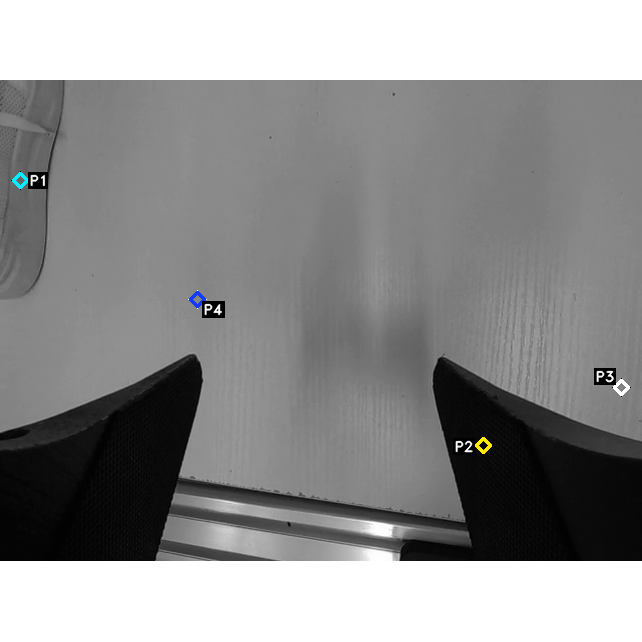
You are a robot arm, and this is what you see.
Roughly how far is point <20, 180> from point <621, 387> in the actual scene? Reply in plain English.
The vector from point <20, 180> to point <621, 387> has a length of 0.423 m.
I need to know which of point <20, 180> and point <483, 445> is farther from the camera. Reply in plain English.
Depth comparison of point <20, 180> and point <483, 445>: the farther is point <20, 180>.
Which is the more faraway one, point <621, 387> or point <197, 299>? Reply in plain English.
Of point <621, 387> and point <197, 299>, the one farther from the camera is point <197, 299>.
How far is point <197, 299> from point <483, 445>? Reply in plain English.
The vector from point <197, 299> to point <483, 445> has a length of 0.224 m.
